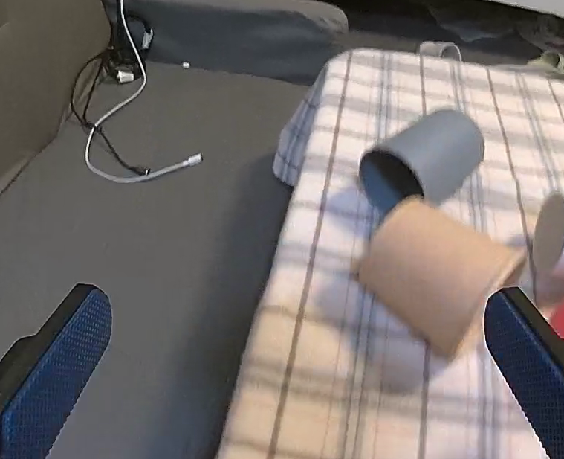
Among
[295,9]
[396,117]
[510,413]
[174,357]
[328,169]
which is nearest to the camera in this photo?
[510,413]

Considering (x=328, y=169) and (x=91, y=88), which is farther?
(x=91, y=88)

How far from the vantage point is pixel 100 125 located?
77.1cm

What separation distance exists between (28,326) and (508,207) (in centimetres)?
58.0

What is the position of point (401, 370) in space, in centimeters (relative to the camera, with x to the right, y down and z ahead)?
(8.0, 9.8, 29.8)

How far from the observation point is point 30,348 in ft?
0.27

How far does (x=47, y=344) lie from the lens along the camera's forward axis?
0.08m

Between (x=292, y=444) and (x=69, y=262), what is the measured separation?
45.4cm

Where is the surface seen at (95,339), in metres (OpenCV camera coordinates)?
(-0.045, 0.028, 0.103)

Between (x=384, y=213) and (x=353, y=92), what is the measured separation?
180 millimetres

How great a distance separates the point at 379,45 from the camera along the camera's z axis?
151.9cm

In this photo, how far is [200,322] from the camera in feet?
1.80

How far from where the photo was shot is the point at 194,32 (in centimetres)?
85.1

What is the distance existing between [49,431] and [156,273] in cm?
52.5

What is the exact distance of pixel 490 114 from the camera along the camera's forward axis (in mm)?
476

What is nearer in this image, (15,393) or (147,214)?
(15,393)

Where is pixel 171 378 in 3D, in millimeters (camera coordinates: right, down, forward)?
(-128, 176, 506)

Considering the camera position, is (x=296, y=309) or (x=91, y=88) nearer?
(x=296, y=309)

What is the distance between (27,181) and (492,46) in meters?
1.64

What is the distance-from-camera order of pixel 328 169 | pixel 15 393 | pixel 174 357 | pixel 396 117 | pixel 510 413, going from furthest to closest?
1. pixel 174 357
2. pixel 396 117
3. pixel 328 169
4. pixel 510 413
5. pixel 15 393

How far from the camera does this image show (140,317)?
55.1cm

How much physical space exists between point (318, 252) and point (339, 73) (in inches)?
10.41

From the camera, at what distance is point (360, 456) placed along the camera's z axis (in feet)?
0.85
